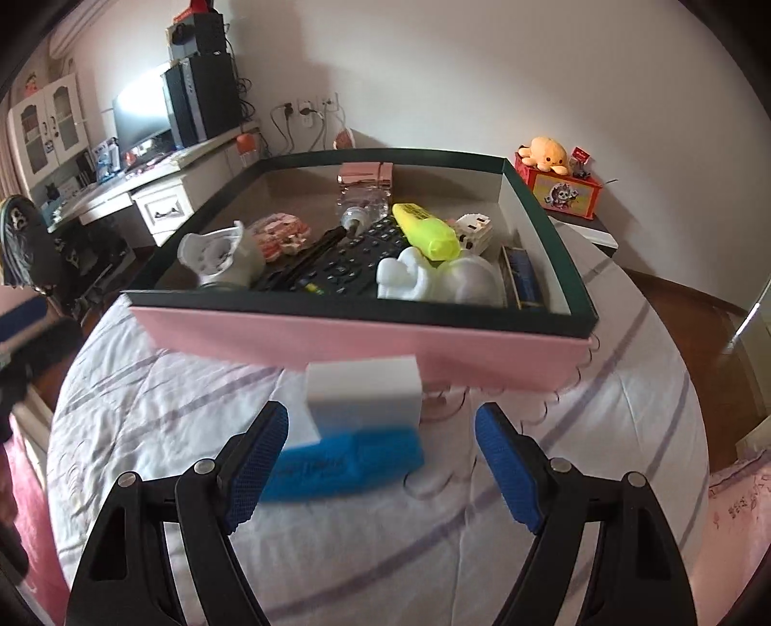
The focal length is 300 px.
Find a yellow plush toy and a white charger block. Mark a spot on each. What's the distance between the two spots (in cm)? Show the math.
Yellow plush toy: at (544, 153), depth ≈ 78.2 cm
White charger block: at (352, 396), depth ≈ 11.7 cm
Difference across the image ≈ 86.9 cm
Depth difference = 78.2 - 11.7 = 66.5 cm
Total distance = sqrt(difference across the image^2 + depth difference^2) = sqrt(86.9^2 + 66.5^2) = 109.4 cm
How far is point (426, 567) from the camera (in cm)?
9.5
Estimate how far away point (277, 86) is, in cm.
86.1
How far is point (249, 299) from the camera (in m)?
0.130
